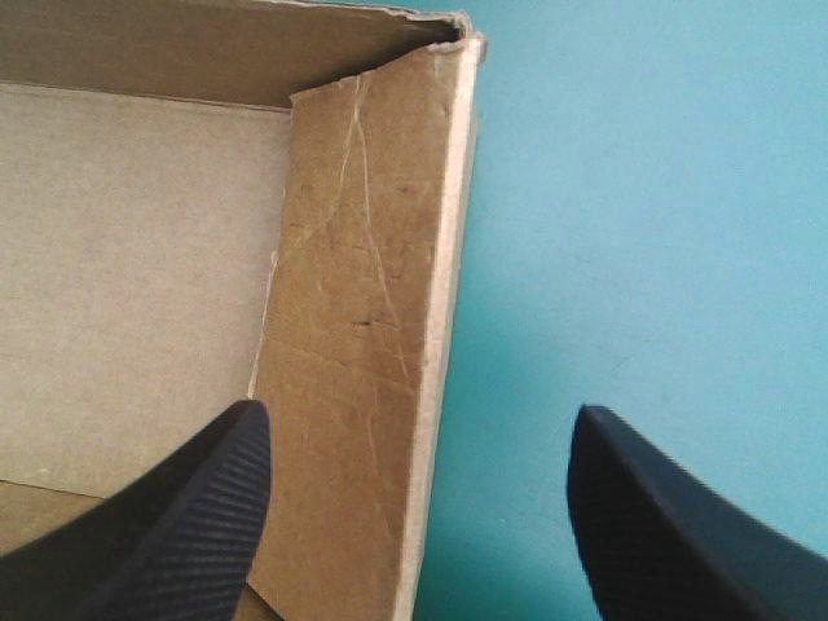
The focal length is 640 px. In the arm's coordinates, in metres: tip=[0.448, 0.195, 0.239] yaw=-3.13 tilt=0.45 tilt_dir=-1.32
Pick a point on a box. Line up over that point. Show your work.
Box: pixel (234, 175)
Spot straight below the gripper: (454, 384)
Offset right in the picture ≈ -0.088 m
Offset up in the picture ≈ 0.083 m
Picture right, in the arm's axes = (cos(yaw), sin(yaw)) = (cos(-3.13), sin(-3.13)) = (-1.000, -0.012)
Picture up, in the arm's axes = (-sin(yaw), cos(yaw)) = (0.012, -1.000)
Move = offset right × picture right + offset up × picture up = -0.088 × (-1.000, -0.012) + 0.083 × (0.012, -1.000) = (0.089, -0.082) m
Target = tip + move = (0.448, 0.195) + (0.089, -0.082) = (0.537, 0.113) m
Length of the move = √(0.089² + (-0.082)²) = 0.121 m
Lined up to begin with (within 0.02 m)? 0.121 ≥ 0.02, so no
